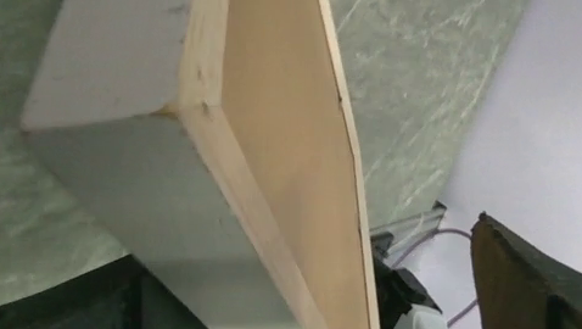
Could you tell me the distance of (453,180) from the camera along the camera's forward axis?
3.098ft

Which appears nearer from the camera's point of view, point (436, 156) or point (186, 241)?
point (186, 241)

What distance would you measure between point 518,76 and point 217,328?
0.838 meters

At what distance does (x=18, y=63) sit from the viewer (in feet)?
1.052

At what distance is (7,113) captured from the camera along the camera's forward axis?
0.331 meters

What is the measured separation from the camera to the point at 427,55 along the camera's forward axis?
637mm

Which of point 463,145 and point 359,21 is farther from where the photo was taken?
point 463,145

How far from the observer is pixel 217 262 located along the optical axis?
11.3cm

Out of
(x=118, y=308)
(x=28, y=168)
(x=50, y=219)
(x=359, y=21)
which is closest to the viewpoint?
(x=118, y=308)

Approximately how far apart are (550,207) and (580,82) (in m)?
0.210

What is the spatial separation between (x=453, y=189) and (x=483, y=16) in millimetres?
359

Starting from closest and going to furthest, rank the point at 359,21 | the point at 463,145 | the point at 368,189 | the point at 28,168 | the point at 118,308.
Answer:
the point at 118,308 → the point at 28,168 → the point at 359,21 → the point at 368,189 → the point at 463,145

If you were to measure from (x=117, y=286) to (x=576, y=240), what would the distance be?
0.859 meters

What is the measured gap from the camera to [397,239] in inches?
33.81

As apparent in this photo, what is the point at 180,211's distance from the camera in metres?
0.098

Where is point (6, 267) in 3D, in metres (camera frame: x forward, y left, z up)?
(0.383, 0.188, -0.069)

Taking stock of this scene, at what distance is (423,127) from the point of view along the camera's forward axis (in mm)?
724

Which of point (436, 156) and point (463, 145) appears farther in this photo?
point (463, 145)

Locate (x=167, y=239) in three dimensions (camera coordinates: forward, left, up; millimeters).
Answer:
(106, 23, -14)

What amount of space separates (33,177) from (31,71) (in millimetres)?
73

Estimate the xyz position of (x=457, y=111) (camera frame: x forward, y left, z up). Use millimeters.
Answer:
(781, -256, 82)

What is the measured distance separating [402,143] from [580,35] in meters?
0.359

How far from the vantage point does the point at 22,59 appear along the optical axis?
32.0cm
